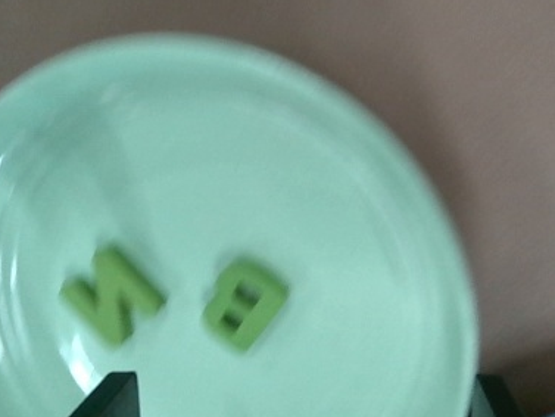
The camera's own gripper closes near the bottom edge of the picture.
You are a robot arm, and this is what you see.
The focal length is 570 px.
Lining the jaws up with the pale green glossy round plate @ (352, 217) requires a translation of 1.4 centimeters to the right and 5.0 centimeters up.
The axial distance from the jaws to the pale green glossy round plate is 3.8 centimeters.
